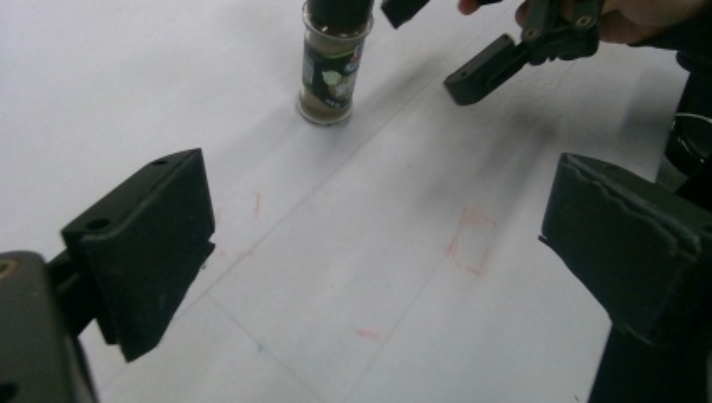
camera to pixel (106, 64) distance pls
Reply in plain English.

About 26.5 centimeters.

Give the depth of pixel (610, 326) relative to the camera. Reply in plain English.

The depth is 22.9 centimeters.

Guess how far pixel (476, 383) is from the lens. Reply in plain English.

About 19.7 centimeters from the camera.

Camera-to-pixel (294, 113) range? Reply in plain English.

Maybe 27.2 centimeters.

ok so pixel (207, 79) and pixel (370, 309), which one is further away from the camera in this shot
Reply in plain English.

Pixel (207, 79).

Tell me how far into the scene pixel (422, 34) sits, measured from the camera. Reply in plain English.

35.2 centimeters from the camera.

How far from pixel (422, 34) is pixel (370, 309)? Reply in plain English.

I get 27.2 centimeters.

